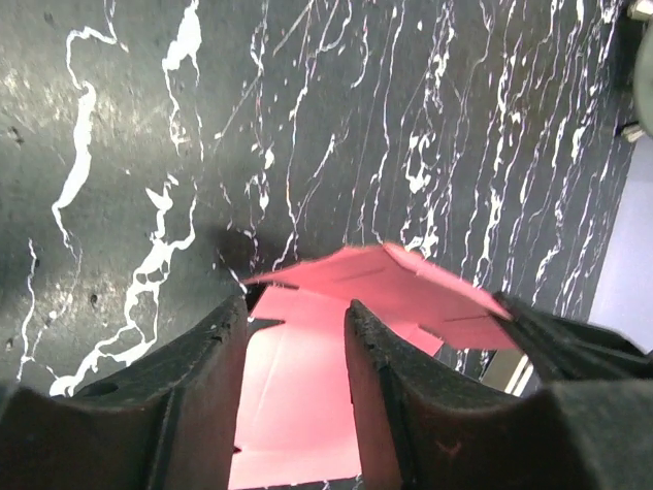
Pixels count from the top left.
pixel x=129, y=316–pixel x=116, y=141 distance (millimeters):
77
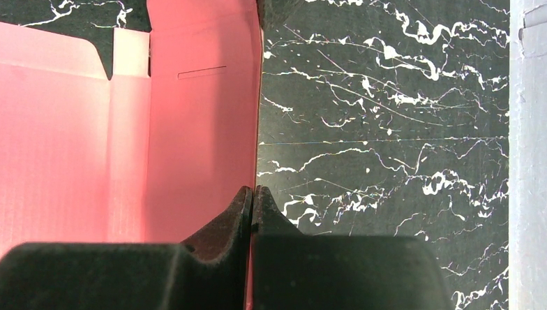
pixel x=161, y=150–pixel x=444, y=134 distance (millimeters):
321
